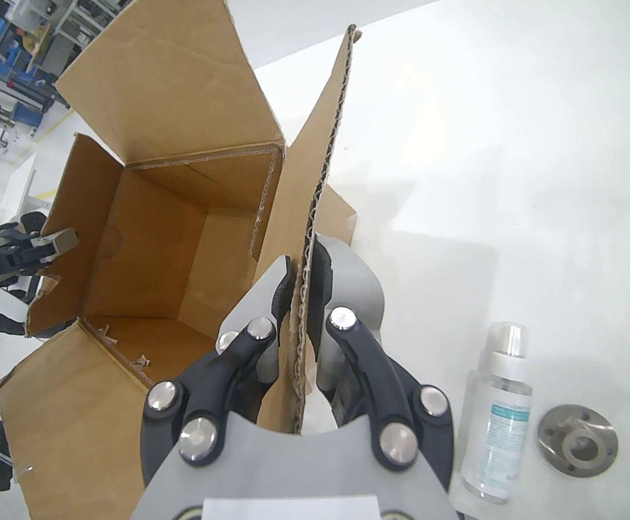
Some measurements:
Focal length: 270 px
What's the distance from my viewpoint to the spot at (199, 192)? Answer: 39.2 centimetres
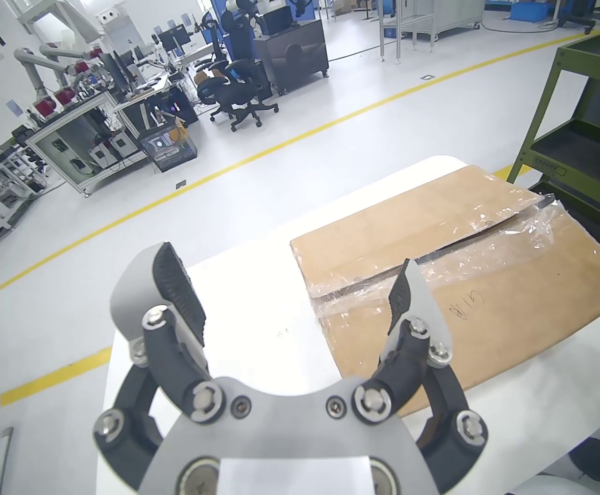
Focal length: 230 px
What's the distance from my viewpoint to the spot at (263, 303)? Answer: 47.8 centimetres
